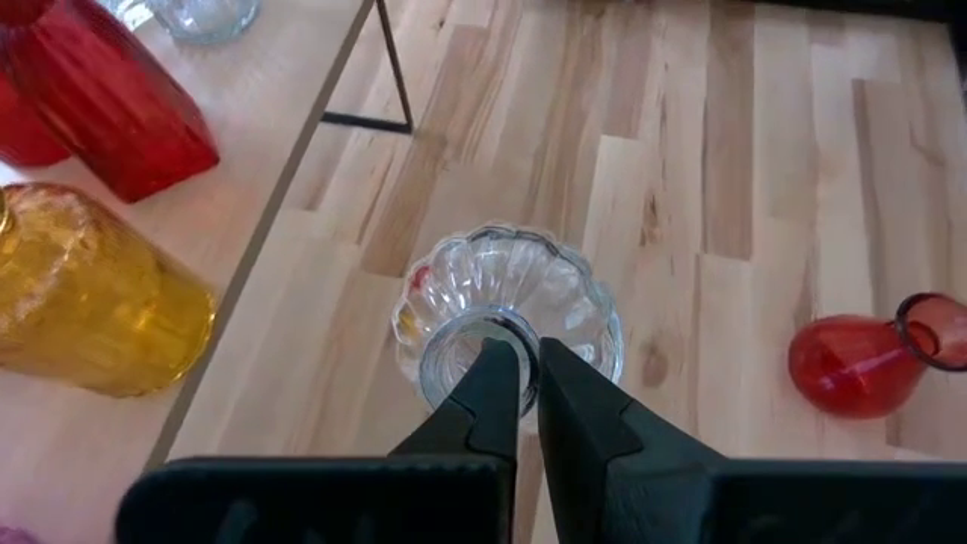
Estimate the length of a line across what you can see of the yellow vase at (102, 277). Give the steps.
Physical span ≈ 6.2 cm
Opposite edges: (76, 384), (117, 217)
Span in pixels = sqrt((117 - 76)^2 + (384 - 217)^2) = 172 px
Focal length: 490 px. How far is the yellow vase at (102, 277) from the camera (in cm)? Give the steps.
Distance from the camera = focal length * physical span / span in pixels = 490 * 6.2 / 172 = 17.7 cm
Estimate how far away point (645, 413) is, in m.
0.07
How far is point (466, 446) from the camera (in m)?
0.06
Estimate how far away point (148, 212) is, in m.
0.25
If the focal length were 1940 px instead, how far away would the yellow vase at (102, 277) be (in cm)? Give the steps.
Distance from the camera = focal length * physical span / span in pixels = 1940 * 6.2 / 172 = 69.9 cm
